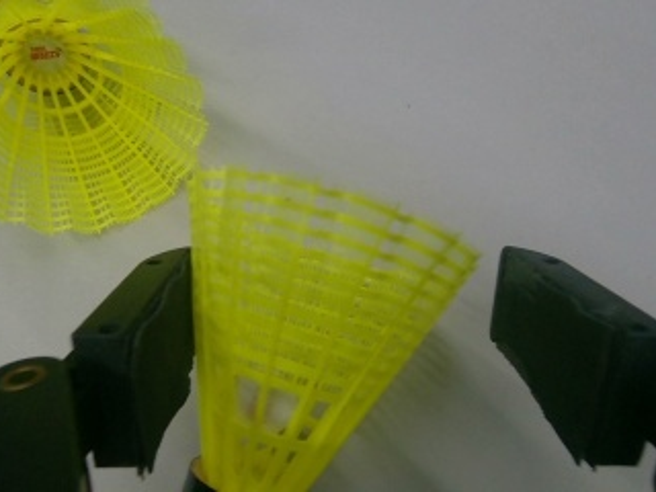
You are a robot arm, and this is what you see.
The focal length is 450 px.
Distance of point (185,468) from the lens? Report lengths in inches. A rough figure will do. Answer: 4 inches
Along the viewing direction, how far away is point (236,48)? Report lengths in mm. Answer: 174 millimetres
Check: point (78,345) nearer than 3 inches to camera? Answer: Yes
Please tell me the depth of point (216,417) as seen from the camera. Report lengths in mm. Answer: 84 millimetres
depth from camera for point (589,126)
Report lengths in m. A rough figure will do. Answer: 0.15 metres
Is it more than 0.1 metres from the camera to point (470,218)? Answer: Yes
